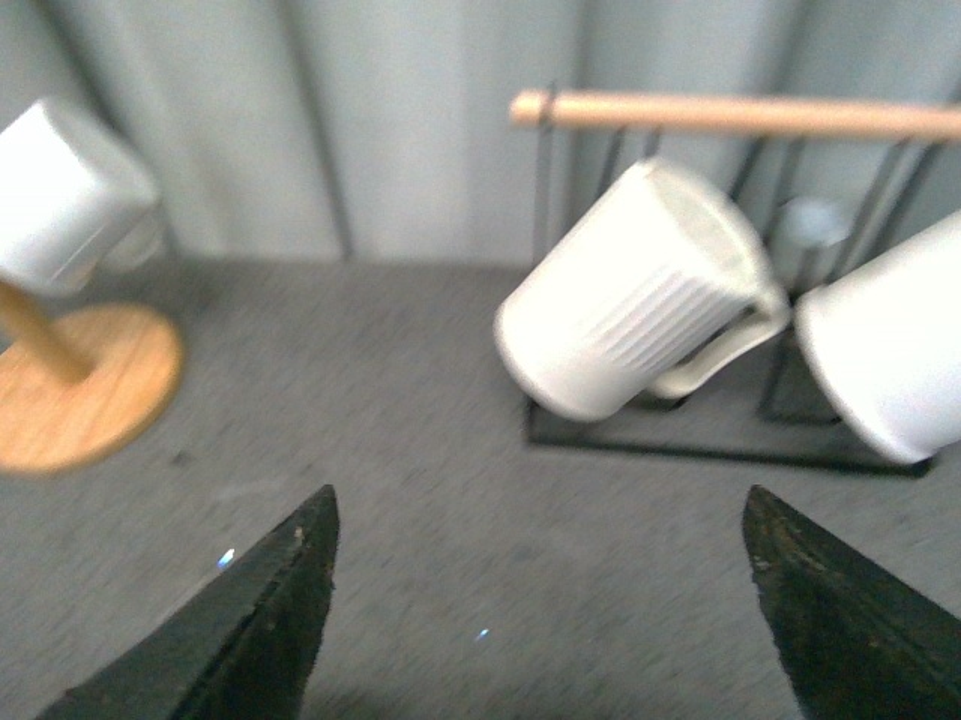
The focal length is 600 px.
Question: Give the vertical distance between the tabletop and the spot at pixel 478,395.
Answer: Its height is 0.0 centimeters.

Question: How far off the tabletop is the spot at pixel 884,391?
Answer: Its height is 9.6 centimeters.

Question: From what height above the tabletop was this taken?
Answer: The camera is at 30.1 centimeters.

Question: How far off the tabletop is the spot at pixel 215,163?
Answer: Its height is 8.5 centimeters.

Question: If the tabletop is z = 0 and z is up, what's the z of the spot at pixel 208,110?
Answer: Its height is 12.3 centimeters.

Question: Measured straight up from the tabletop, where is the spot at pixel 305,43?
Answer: Its height is 15.3 centimeters.

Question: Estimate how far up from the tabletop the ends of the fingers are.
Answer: I'd estimate 20.9 centimeters.

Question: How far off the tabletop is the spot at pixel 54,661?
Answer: Its height is 0.0 centimeters.

